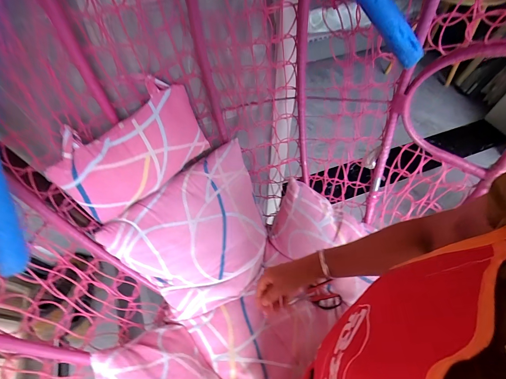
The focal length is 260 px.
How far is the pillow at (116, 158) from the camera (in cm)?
58.3
